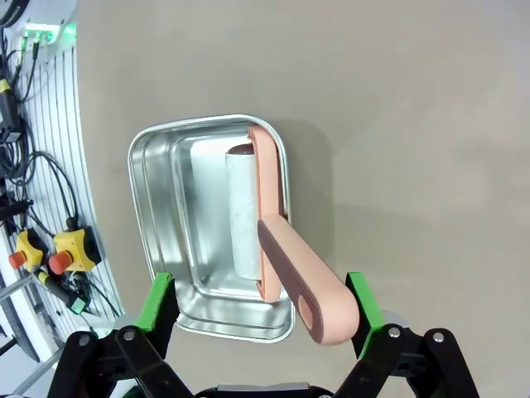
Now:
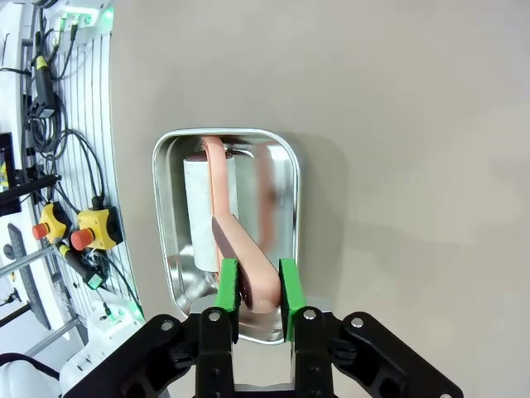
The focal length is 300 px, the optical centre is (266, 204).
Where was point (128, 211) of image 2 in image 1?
[106, 226]
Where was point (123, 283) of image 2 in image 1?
[107, 305]
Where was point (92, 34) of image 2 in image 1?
[53, 51]
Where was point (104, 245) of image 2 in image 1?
[84, 267]
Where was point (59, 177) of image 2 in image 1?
[30, 201]
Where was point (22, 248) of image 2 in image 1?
[1, 280]
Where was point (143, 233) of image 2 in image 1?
[124, 245]
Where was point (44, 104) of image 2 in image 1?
[10, 127]
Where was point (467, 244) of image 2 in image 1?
[456, 212]
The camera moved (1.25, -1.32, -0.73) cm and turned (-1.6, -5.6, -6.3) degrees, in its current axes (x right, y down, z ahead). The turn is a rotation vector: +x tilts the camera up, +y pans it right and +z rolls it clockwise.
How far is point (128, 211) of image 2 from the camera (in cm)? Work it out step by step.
In image 1: (106, 226)
Lens distortion: too large to triangulate
Estimated depth ~ 34.7 cm
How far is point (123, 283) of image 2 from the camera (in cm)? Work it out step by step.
In image 1: (107, 305)
Lens distortion: too large to triangulate
Estimated depth ~ 62.6 cm
